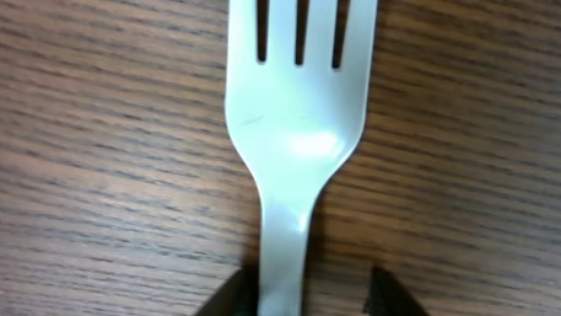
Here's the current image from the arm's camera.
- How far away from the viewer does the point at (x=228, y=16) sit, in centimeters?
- Looks like 7.7 centimeters.
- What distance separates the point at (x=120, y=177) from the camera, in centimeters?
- The depth is 9.3 centimeters.
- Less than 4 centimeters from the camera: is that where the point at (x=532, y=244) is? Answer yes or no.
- No
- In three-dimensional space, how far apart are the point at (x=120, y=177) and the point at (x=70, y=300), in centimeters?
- Approximately 4.0 centimeters.
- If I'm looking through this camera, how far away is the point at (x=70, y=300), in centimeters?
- About 10.8 centimeters from the camera.
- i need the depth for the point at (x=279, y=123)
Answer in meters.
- 0.080 meters.
